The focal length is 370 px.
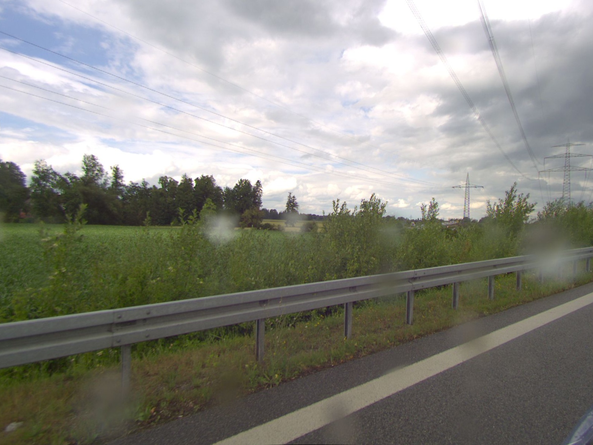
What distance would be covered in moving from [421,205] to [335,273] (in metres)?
8.08

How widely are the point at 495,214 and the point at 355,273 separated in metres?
11.3

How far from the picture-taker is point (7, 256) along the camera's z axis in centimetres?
3548

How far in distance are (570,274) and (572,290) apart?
261 cm

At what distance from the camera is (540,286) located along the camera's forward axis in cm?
768

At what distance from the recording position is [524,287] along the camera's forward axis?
25.7 ft

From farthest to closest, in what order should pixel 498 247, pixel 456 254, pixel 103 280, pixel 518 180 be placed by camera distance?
1. pixel 518 180
2. pixel 498 247
3. pixel 456 254
4. pixel 103 280

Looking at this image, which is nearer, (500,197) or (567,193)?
(500,197)

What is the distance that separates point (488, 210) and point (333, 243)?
13.7 metres

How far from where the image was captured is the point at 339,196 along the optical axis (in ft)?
31.7

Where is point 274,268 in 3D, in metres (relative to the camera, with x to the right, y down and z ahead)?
(-0.38, 0.80, 6.74)

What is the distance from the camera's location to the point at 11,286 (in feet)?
71.7

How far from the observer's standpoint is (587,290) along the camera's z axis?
773 centimetres

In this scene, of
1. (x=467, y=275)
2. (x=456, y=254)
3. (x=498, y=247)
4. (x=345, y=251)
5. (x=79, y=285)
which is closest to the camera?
(x=79, y=285)

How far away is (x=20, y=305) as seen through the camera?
1846 cm

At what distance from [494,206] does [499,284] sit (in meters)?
11.8

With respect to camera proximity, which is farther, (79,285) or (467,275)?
(467,275)

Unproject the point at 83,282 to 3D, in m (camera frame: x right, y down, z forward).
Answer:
(-3.09, 0.83, 5.49)

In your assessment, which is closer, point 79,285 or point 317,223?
point 79,285

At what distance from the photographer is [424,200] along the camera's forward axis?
13.9m

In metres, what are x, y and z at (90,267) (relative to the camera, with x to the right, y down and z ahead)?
(-2.89, 0.61, 5.33)

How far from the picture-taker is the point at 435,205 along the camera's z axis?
14150 mm

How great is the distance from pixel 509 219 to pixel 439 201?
4.40 m
